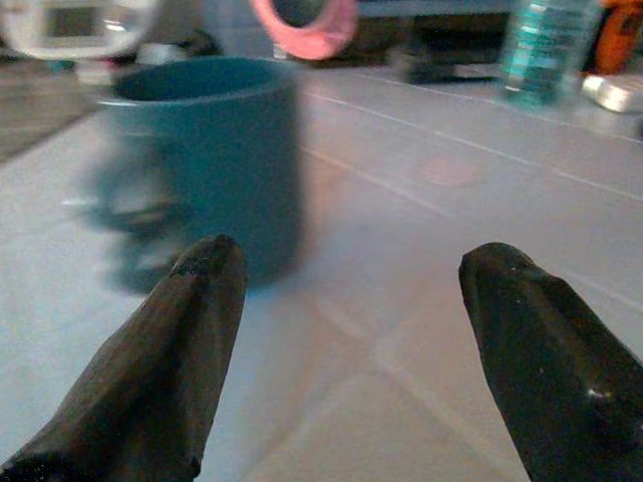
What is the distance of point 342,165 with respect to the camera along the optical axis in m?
0.296

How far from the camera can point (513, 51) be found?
391mm

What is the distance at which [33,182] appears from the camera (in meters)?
0.296

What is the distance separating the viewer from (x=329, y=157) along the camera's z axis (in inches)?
12.16

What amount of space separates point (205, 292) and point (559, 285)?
63 millimetres

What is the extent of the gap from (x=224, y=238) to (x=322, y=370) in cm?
7.1

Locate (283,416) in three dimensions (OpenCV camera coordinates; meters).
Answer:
(-0.012, 0.057, 0.129)

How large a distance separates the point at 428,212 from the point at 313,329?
0.111 metres

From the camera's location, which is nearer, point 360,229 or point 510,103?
point 360,229

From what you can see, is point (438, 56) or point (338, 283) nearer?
point (338, 283)

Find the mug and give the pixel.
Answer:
(206, 165)

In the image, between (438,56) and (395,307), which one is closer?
(395,307)

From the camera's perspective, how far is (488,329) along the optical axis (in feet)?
0.286

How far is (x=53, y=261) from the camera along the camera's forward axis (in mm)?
205

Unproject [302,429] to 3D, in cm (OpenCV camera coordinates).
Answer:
(-0.6, 6.0, 12.5)

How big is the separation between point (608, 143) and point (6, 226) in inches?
16.16

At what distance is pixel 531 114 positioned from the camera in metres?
0.368

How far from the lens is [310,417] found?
12.9 cm
